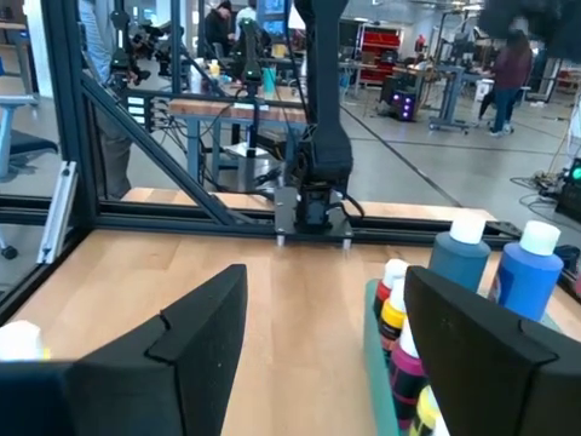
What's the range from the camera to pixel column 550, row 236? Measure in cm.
34.7
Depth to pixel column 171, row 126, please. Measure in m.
1.915
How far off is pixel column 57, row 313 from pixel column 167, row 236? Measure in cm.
20.7
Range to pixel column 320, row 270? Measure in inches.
22.2
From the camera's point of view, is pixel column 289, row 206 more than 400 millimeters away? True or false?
true
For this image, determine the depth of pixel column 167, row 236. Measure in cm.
61.8
